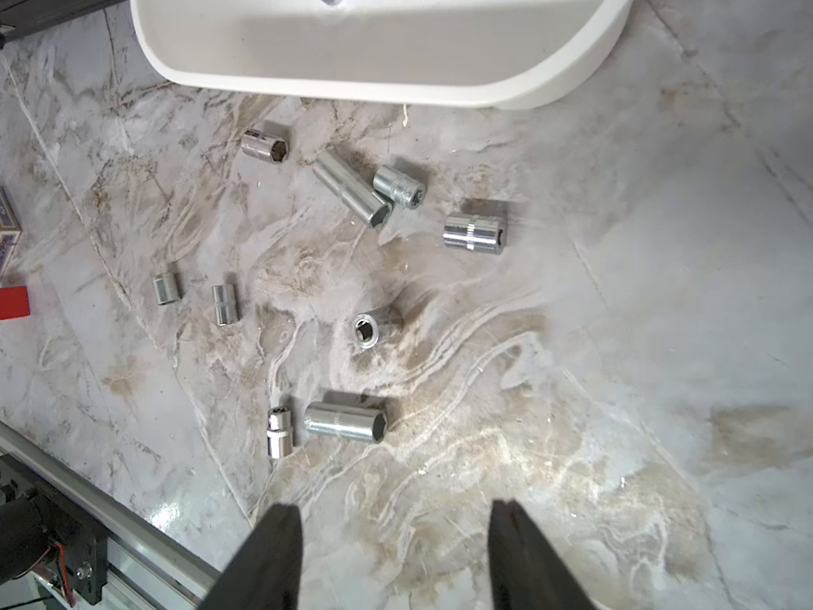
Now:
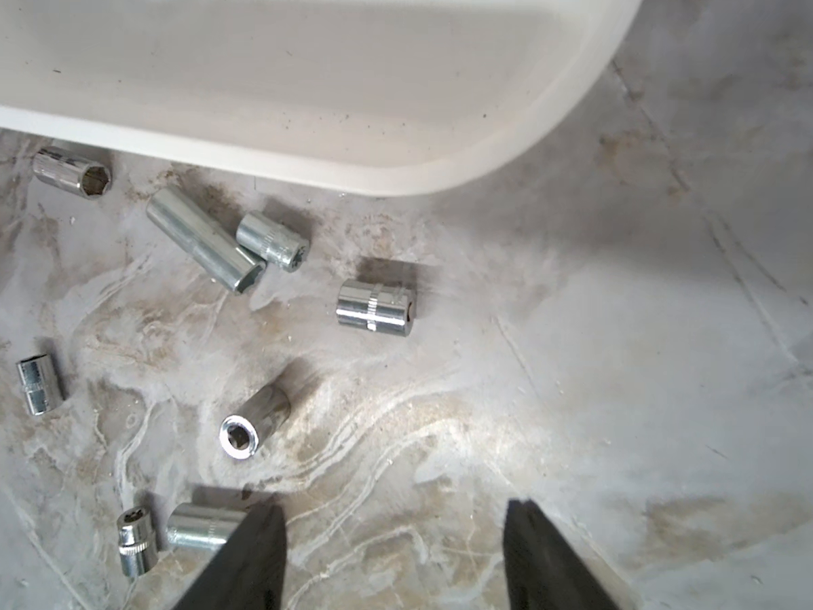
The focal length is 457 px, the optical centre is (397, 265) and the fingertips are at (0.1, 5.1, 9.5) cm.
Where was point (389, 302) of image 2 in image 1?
[483, 226]
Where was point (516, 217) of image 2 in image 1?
[591, 158]
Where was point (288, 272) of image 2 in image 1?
[409, 210]
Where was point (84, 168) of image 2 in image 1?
[273, 141]
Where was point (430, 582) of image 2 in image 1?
[511, 481]
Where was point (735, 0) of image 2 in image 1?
out of view
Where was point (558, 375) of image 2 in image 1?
[626, 291]
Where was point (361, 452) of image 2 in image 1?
[457, 361]
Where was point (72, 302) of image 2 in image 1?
[252, 244]
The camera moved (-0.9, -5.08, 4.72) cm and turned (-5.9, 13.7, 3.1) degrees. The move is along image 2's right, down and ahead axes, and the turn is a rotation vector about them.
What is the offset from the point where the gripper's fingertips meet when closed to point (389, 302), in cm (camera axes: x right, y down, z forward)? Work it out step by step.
In image 1: (483, 226)
Lens distortion: small
Corrected for the turn = (483, 226) rotated by (5.9, -13.7, -3.1) degrees = (370, 177)
Shift in y = 177 − 302 = -125 px
Pixels from centre = 177 − 265 = -88 px
Depth = (focal length × move down − pixels from centre × move ahead) / shift = (457 × (-5.08) − (-88) × 4.72) / (-125) = (-2321.56 − (-415.36)) / (-125) = -1906.2 / (-125) = 15.2 cm
Right of the camera = (x − centre x) × depth / focal length = (389 − 397) × 15.2 / 457 = -0.3 cm
Down from the camera = (y − centre y) × depth / focal length = (302 − 265) × 15.2 / 457 = 1.2 cm
Offset = (right, down, depth) − fingertips = (-0.3, 1.2, 15.2) − (0.1, 5.1, 9.5) = (-0.4, -3.9, 5.7) cm
Between the fingers? no
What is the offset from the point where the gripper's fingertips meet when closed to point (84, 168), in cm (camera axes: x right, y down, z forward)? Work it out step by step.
In image 1: (273, 141)
Lens distortion: small, but non-square pixels can throw off triangulation
Depth by eye ≈ 18.7 cm
Right of the camera ≈ -12.8 cm
Down from the camera ≈ -3.7 cm
Offset = (right, down, depth) − fingertips = (-12.8, -3.7, 18.7) − (0.1, 5.1, 9.5) = (-12.9, -8.8, 9.2) cm
Between the fingers? no
